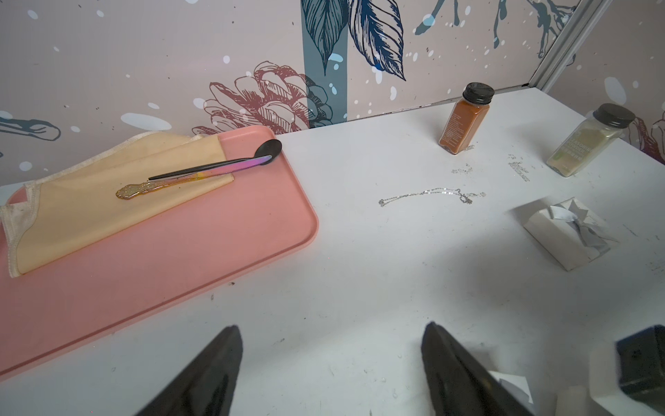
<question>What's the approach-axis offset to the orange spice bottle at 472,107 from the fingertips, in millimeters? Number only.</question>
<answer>335</answer>
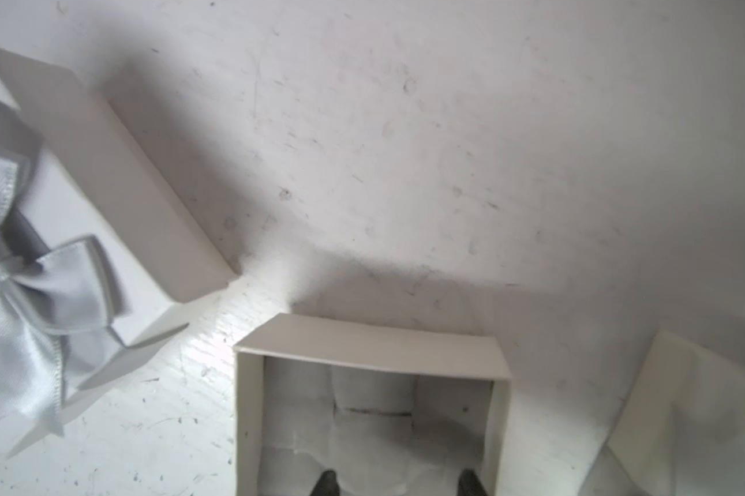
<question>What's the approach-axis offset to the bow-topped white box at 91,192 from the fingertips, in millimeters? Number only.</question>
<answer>31</answer>
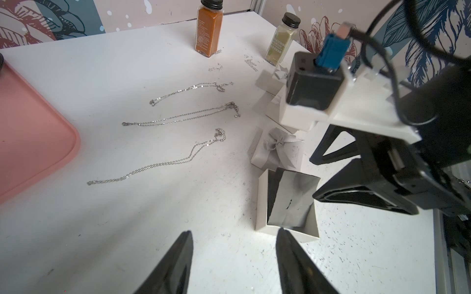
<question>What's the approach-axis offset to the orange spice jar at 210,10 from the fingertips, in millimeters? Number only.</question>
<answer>340</answer>
